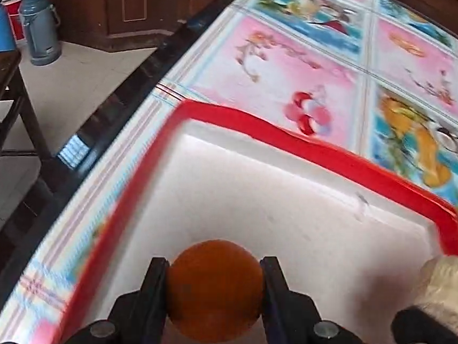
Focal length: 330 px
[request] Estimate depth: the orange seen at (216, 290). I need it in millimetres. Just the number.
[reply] 97
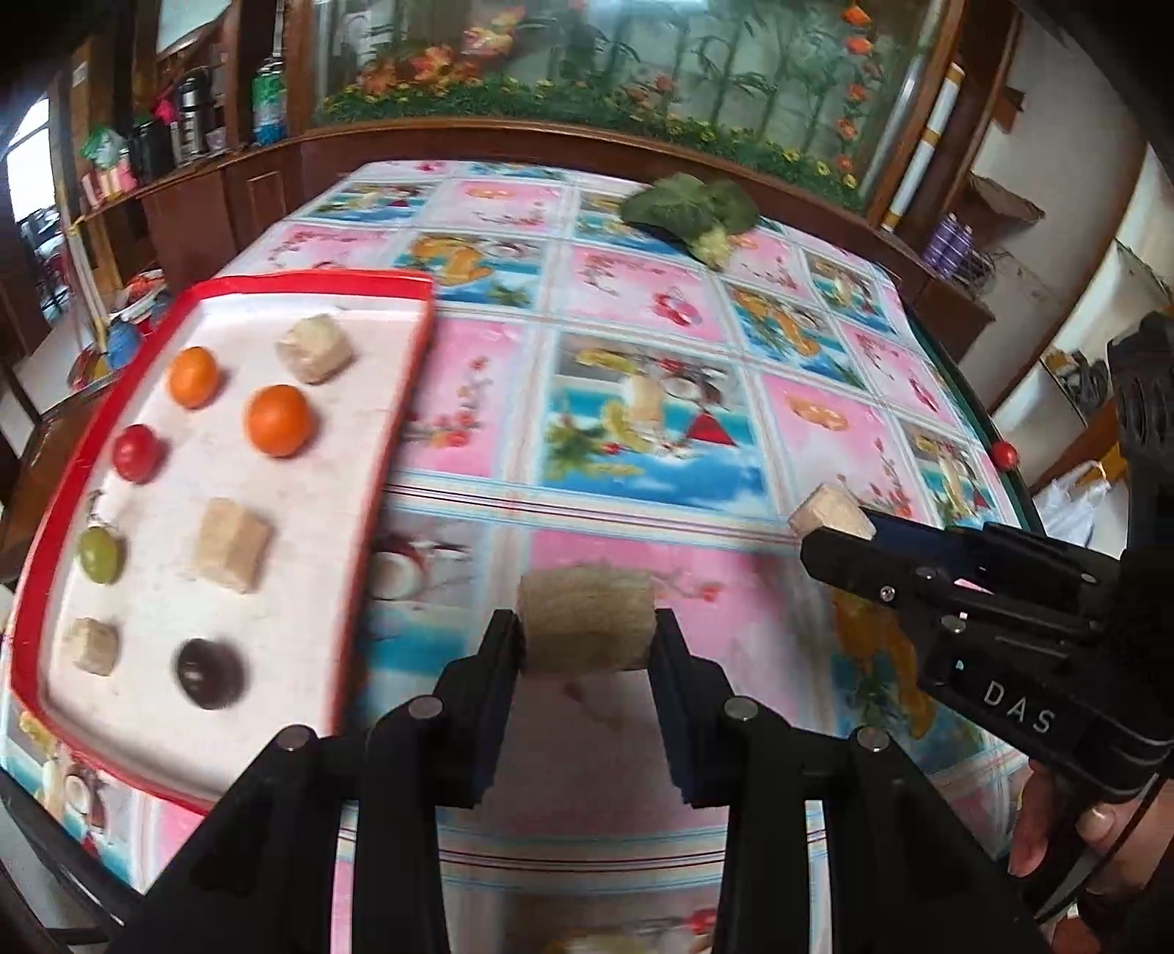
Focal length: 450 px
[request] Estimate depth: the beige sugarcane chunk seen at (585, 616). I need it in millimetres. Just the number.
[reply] 102
